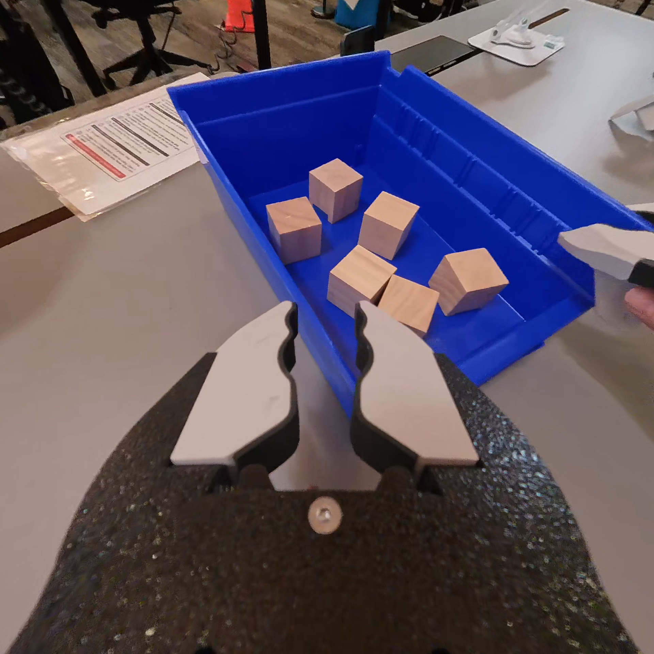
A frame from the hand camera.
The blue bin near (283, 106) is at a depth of 25.6 centimeters.
